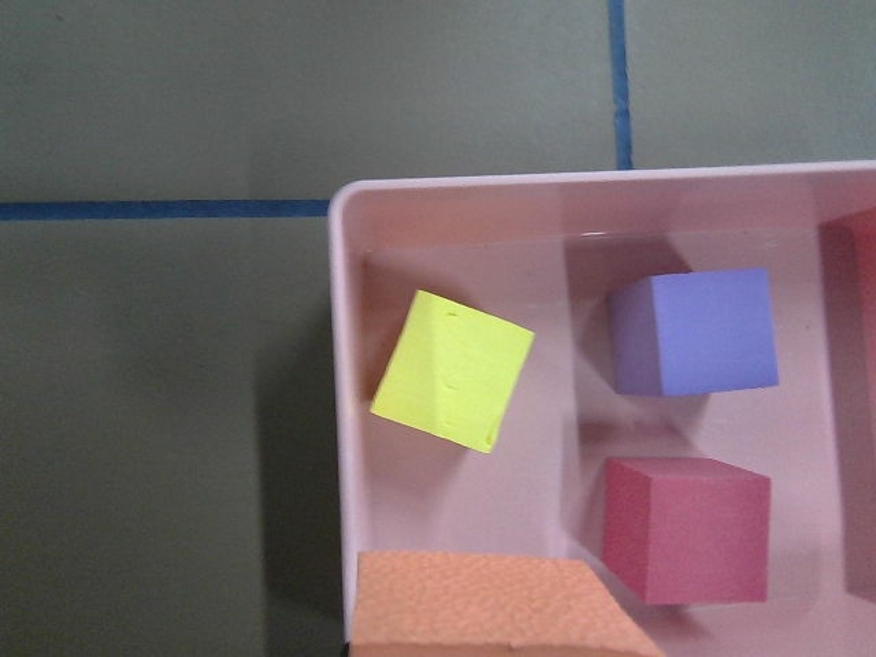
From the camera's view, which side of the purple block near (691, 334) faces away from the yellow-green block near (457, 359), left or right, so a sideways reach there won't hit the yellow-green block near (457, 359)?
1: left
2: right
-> 2
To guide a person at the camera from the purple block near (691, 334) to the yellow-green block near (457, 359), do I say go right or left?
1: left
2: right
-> 1
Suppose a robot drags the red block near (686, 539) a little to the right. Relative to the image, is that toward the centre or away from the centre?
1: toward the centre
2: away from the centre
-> 2
